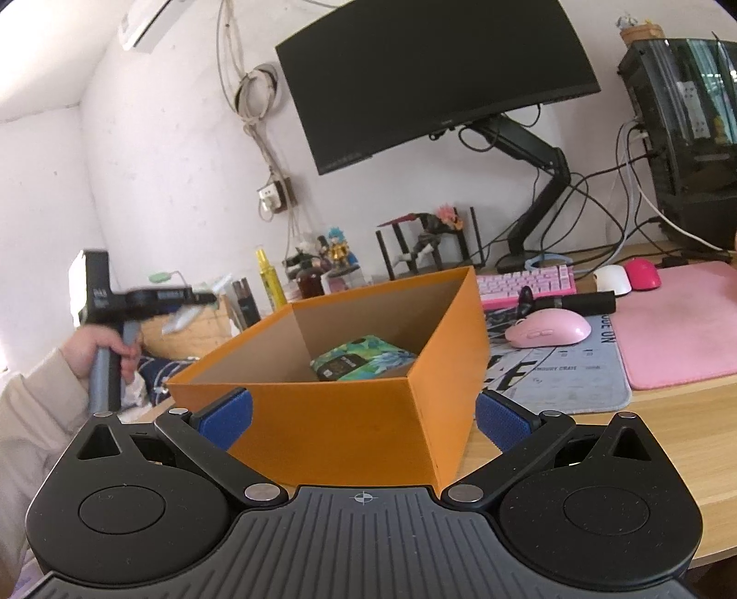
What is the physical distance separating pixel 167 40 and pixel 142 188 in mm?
799

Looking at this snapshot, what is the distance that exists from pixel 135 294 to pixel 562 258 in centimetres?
77.1

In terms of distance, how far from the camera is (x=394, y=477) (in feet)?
0.714

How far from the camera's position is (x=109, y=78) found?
52.62 inches

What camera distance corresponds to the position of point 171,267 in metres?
1.573

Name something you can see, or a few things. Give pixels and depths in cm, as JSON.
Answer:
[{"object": "orange box", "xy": [350, 424], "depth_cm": 21.3}, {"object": "pink mouse", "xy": [548, 333], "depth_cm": 36.3}]

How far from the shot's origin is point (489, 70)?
0.458 metres

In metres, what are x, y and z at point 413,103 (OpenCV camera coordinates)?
(0.092, -0.367, 0.543)

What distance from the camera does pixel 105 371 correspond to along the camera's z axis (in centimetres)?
28.4

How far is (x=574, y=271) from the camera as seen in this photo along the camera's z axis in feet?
1.896

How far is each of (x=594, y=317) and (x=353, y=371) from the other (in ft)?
1.075

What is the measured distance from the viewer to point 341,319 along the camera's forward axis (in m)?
0.491

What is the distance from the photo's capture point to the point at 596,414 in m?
0.240

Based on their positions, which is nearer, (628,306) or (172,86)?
(628,306)

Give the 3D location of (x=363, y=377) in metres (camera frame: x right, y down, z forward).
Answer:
(0.000, 0.071, 0.337)

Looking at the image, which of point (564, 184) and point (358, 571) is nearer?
point (358, 571)

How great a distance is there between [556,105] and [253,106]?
92.0 centimetres

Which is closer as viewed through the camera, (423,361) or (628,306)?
(423,361)
